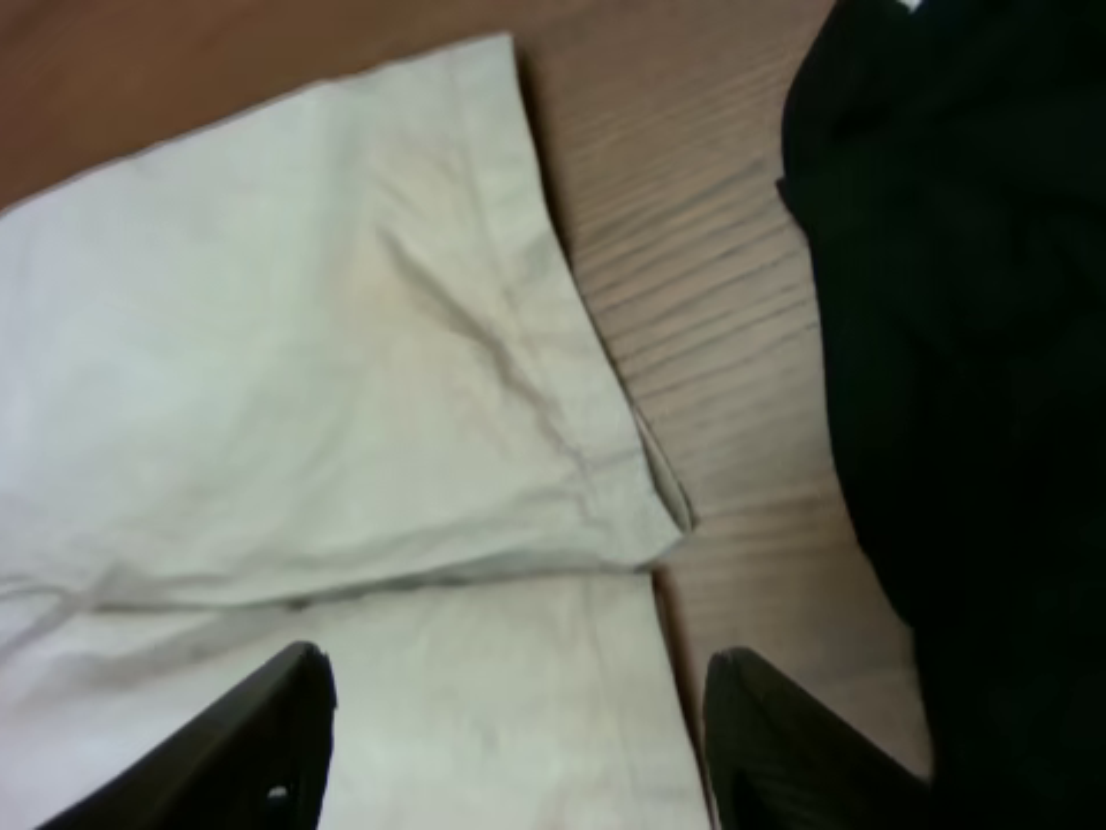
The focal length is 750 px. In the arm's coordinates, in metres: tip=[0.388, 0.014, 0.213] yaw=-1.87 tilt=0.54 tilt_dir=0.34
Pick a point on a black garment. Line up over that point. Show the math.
Black garment: pixel (1021, 183)
Spot straight below the gripper: (701, 496)
Error right in the image ≈ 0.104 m
Error up in the image ≈ 0.110 m
Image right, in the arm's axes = (cos(yaw), sin(yaw)) = (cos(-1.87), sin(-1.87)) = (-0.295, -0.956)
Image up, in the arm's axes = (-sin(yaw), cos(yaw)) = (0.956, -0.295)
Move = error right * image right + error up * image up = 0.104 * (-0.295, -0.956) + 0.110 * (0.956, -0.295) = (0.074, -0.132) m
Target = tip + move = (0.388, 0.014) + (0.074, -0.132) = (0.462, -0.118) m
Length of the move = sqrt(0.074^2 + (-0.132)^2) = 0.151 m
Lined up already (within 0.02 m)? 0.151 >= 0.02, so no
